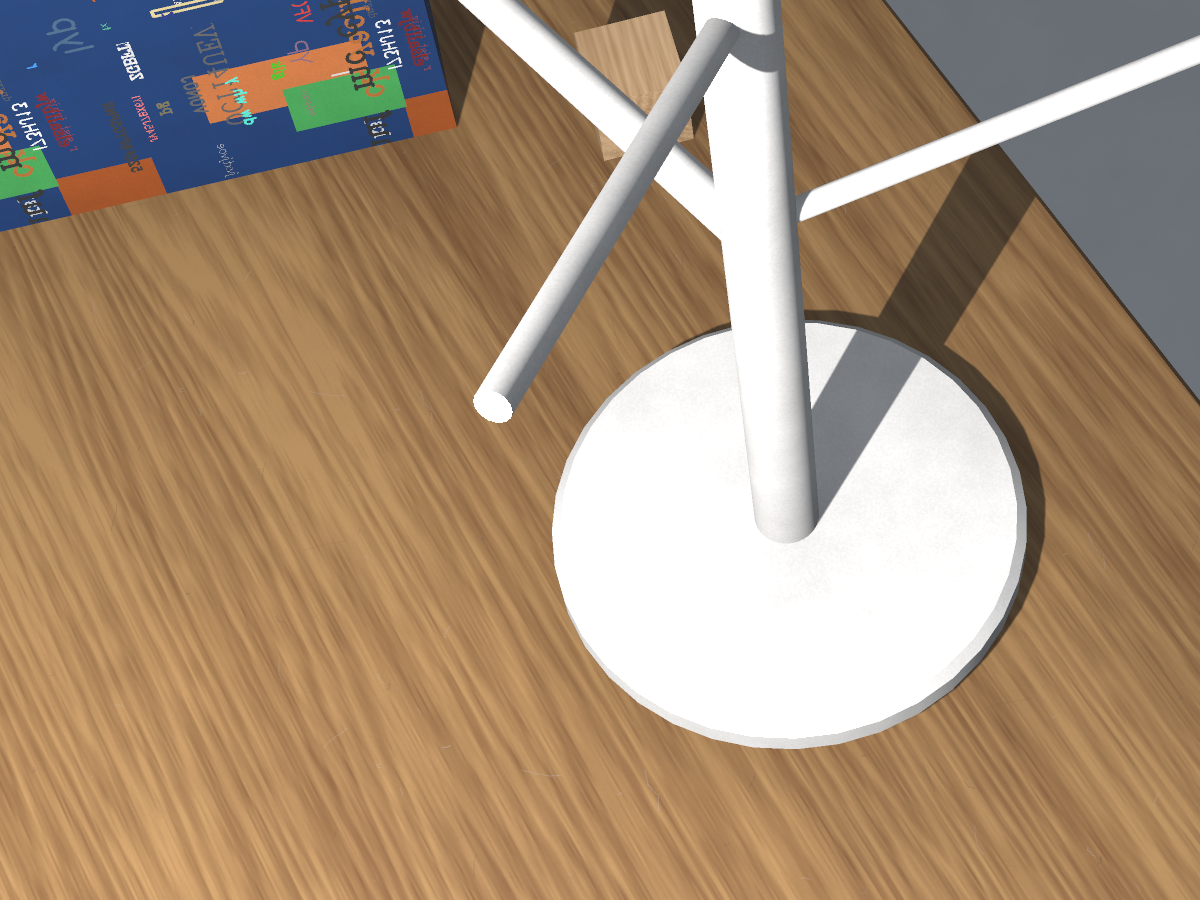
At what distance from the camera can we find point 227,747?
2.603 feet

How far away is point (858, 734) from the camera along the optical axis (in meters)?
0.767

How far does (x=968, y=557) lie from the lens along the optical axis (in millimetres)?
782

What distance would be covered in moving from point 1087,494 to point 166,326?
1.020 ft

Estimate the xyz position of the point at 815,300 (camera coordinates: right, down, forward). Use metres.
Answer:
(0.071, -0.049, 0.850)

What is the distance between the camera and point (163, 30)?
2.721ft

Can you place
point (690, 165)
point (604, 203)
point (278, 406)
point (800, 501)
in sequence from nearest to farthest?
point (604, 203) < point (690, 165) < point (800, 501) < point (278, 406)

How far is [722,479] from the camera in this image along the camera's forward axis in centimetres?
80.5

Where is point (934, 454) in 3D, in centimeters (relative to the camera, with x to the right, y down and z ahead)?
(10.4, 0.1, 80.1)

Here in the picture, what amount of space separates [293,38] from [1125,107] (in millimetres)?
1188

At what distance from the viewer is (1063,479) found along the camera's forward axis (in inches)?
31.80

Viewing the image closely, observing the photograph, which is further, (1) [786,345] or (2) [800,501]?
(2) [800,501]

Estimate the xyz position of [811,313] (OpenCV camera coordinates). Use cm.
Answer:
(6.9, -4.5, 84.8)

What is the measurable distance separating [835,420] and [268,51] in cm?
22.2

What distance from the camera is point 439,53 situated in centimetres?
89.5

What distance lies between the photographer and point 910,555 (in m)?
0.785

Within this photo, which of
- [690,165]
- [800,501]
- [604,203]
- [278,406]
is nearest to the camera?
[604,203]

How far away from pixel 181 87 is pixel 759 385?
0.253m

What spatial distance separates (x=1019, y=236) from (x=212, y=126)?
0.896 feet

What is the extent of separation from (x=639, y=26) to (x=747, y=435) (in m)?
0.193

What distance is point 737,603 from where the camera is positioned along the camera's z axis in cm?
78.3
